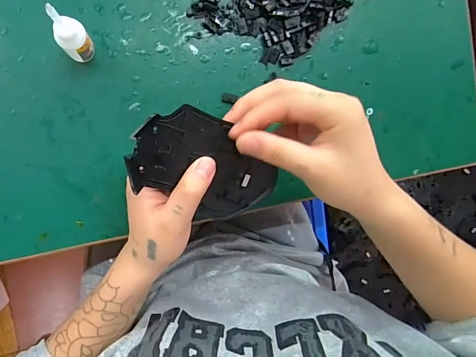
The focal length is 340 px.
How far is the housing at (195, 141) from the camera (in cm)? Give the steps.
Edges: (132, 135), (268, 194)
Real span ≈ 11.3 cm
Span in pixels = sqrt((268 - 132)^2 + (194 - 135)^2) = 148 px
Depth = focal length * real span / span in pixels = 340 * 11.3 / 148 = 26.0 cm
